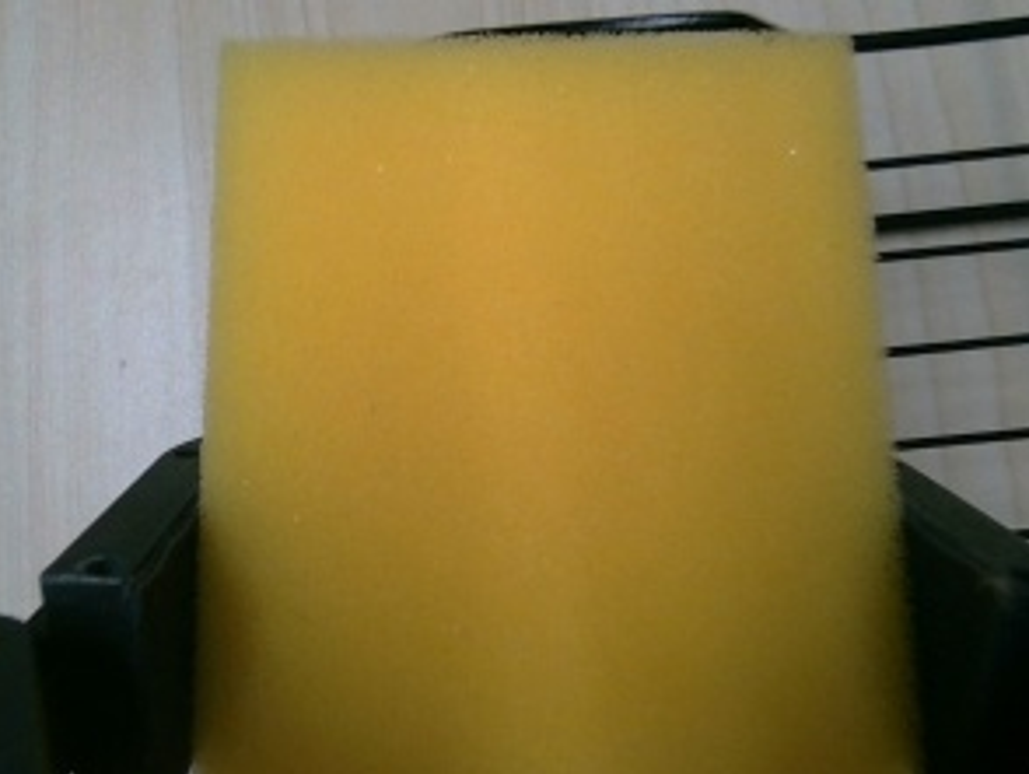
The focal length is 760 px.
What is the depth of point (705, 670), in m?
0.07
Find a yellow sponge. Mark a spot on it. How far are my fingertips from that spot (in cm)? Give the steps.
Where the fingertips would meet: at (506, 464), depth ≈ 11.2 cm
Yellow sponge: at (547, 457), depth ≈ 7.0 cm
Ahead = object depth - fingertip depth = 7.0 - 11.2 = -4.2 cm
Right of the fingertips ≈ 0.0 cm
Down from the fingertips ≈ -0.3 cm
Distance = sqrt(ahead^2 + right^2 + down^2) = sqrt((-4.2)^2 + 0.0^2 + (-0.3)^2) = 4.2 cm
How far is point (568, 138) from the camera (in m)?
0.07
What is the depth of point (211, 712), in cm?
7.3
